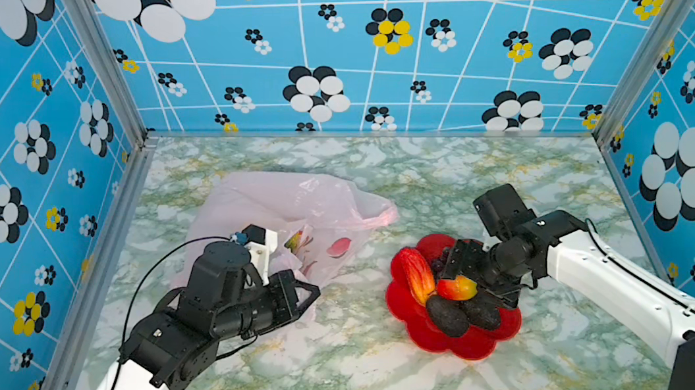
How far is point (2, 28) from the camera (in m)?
0.777
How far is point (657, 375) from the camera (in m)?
0.850
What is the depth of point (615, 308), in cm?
53.0
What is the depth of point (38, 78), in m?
0.875
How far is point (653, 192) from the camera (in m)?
1.068
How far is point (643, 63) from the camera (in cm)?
106.4
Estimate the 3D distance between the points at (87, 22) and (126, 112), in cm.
25.7
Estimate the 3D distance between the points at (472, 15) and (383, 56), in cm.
20.7
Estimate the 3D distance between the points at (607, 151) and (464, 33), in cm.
52.2
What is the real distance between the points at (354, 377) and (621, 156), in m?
0.860
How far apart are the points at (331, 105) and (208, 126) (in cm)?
32.3
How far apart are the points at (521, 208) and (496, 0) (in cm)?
50.8
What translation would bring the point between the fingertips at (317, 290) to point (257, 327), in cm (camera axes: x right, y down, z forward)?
-7.4, 2.4, -10.4
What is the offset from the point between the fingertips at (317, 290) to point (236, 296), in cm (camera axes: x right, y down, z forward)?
-9.1, -2.9, -15.8
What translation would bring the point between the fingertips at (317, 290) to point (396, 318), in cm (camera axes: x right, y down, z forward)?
13.7, 8.3, 13.8
